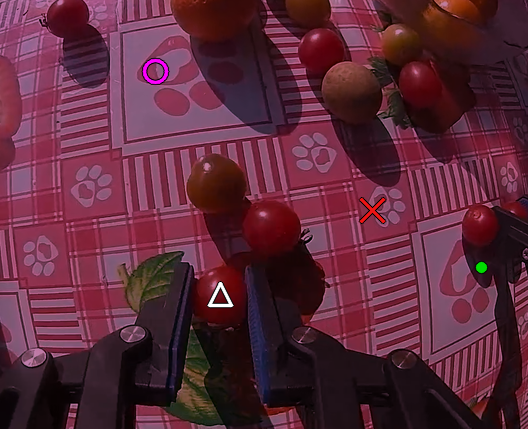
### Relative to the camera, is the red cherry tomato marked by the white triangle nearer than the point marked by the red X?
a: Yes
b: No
a

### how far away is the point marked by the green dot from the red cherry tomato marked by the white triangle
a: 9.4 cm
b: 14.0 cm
b

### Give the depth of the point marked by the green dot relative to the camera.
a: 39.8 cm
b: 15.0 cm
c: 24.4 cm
b

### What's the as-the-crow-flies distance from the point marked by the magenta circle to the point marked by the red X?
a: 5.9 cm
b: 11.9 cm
b

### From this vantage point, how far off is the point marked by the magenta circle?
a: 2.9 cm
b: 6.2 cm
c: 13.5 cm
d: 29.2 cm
c

